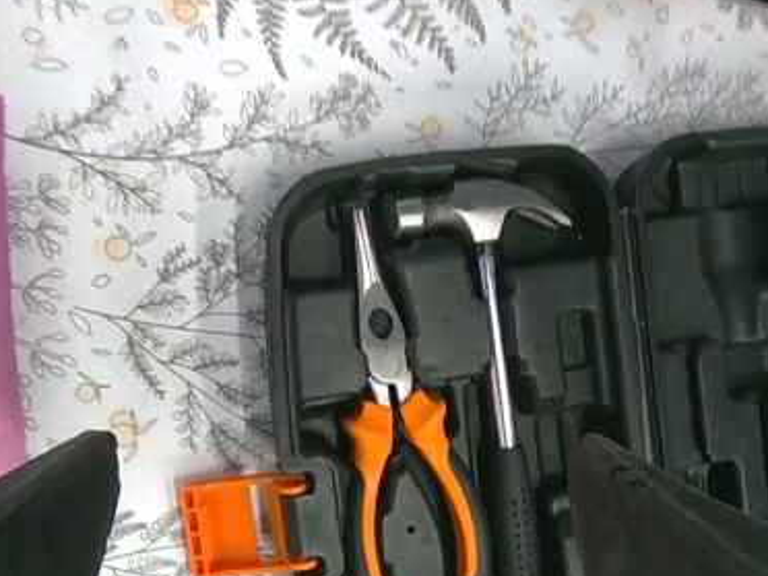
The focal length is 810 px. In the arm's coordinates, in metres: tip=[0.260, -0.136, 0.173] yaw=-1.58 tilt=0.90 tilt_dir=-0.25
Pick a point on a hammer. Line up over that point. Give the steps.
Hammer: pixel (475, 209)
Spot straight below the gripper: (224, 393)
Error right in the picture ~ 0.092 m
Error up in the picture ~ 0.070 m
Picture right, in the arm's axes = (cos(yaw), sin(yaw)) = (cos(-1.58), sin(-1.58)) = (-0.009, -1.000)
Picture up, in the arm's axes = (-sin(yaw), cos(yaw)) = (1.000, -0.009)
Move = error right * picture right + error up * picture up = 0.092 * (-0.009, -1.000) + 0.070 * (1.000, -0.009) = (0.069, -0.093) m
Target = tip + move = (0.260, -0.136) + (0.069, -0.093) = (0.329, -0.229) m
Distance to move = sqrt(0.069**2 + (-0.093)**2) = 0.116 m
Lined up before the move (within 0.02 m)? 0.116 >= 0.02, so no
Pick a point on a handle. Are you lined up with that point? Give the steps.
Handle: pixel (508, 492)
Spot straight below the gripper: (224, 393)
Error right in the picture ~ 0.108 m
Error up in the picture ~ -0.040 m
Picture right, in the arm's axes = (cos(yaw), sin(yaw)) = (cos(-1.58), sin(-1.58)) = (-0.009, -1.000)
Picture up, in the arm's axes = (-sin(yaw), cos(yaw)) = (1.000, -0.009)
Move = error right * picture right + error up * picture up = 0.108 * (-0.009, -1.000) + (-0.040) * (1.000, -0.009) = (-0.041, -0.108) m
Target = tip + move = (0.260, -0.136) + (-0.041, -0.108) = (0.219, -0.244) m
Distance to move = sqrt((-0.041)**2 + (-0.108)**2) = 0.116 m
Lined up (within 0.02 m)? 0.116 >= 0.02, so no
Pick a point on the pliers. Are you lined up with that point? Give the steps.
Pliers: pixel (393, 401)
Spot straight below the gripper: (224, 393)
Error right in the picture ~ 0.059 m
Error up in the picture ~ -0.002 m
Picture right, in the arm's axes = (cos(yaw), sin(yaw)) = (cos(-1.58), sin(-1.58)) = (-0.009, -1.000)
Picture up, in the arm's axes = (-sin(yaw), cos(yaw)) = (1.000, -0.009)
Move = error right * picture right + error up * picture up = 0.059 * (-0.009, -1.000) + (-0.002) * (1.000, -0.009) = (-0.003, -0.059) m
Target = tip + move = (0.260, -0.136) + (-0.003, -0.059) = (0.257, -0.195) m
Distance to move = sqrt((-0.003)**2 + (-0.059)**2) = 0.059 m
Lined up (within 0.02 m)? 0.059 >= 0.02, so no
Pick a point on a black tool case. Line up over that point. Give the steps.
Black tool case: pixel (719, 318)
Spot straight below the gripper: (224, 393)
Error right in the picture ~ 0.215 m
Error up in the picture ~ 0.029 m
Picture right, in the arm's axes = (cos(yaw), sin(yaw)) = (cos(-1.58), sin(-1.58)) = (-0.009, -1.000)
Picture up, in the arm's axes = (-sin(yaw), cos(yaw)) = (1.000, -0.009)
Move = error right * picture right + error up * picture up = 0.215 * (-0.009, -1.000) + 0.029 * (1.000, -0.009) = (0.027, -0.215) m
Target = tip + move = (0.260, -0.136) + (0.027, -0.215) = (0.287, -0.351) m
Distance to move = sqrt(0.027**2 + (-0.215)**2) = 0.217 m
Lined up before the move (within 0.02 m)? 0.217 >= 0.02, so no
